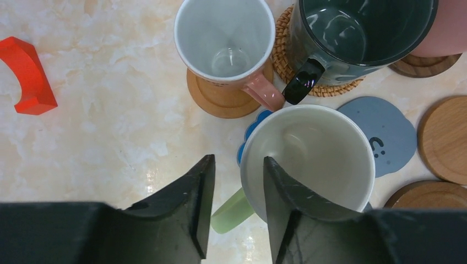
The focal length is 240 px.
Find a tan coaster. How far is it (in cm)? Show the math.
Position in the image: (217, 104)
Endpoints: (187, 87), (251, 112)
Size in pixels = √((251 − 187)² + (112 − 87)²) = 69 px
Actual size ≈ 7.3 cm
Distance from the camera = focal length × actual size ÷ size in pixels = 240 × 7.3 ÷ 69 = 25.4 cm
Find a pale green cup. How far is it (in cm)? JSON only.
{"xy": [308, 159], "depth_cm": 18.4}
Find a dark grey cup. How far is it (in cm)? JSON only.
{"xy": [358, 33], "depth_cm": 23.4}
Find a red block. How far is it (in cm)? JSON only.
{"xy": [27, 74], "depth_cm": 25.0}
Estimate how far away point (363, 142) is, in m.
0.142
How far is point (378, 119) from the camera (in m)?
0.244
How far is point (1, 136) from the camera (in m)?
0.260
